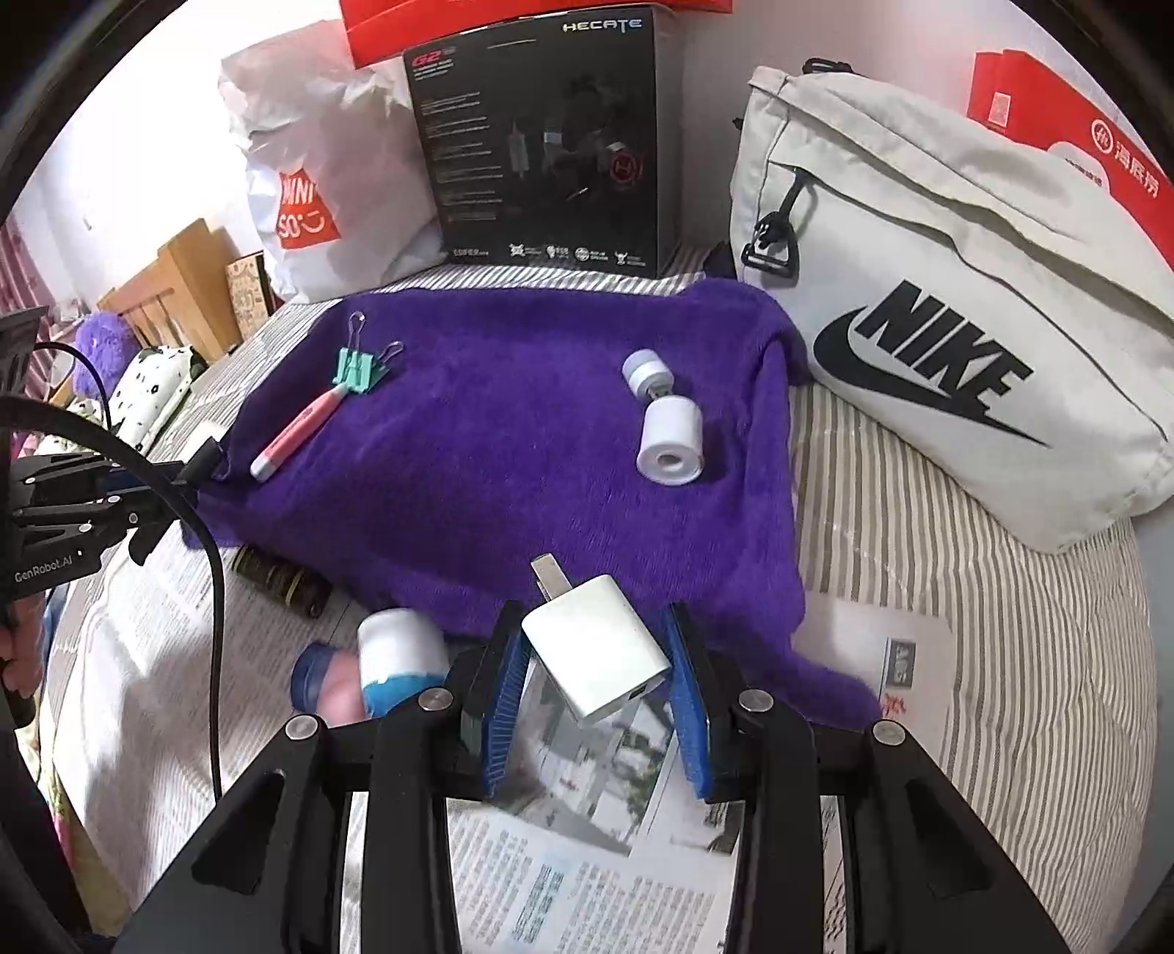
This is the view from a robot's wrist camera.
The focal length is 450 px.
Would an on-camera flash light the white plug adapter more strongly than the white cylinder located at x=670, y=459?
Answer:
Yes
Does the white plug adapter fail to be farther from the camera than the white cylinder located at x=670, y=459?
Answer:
Yes
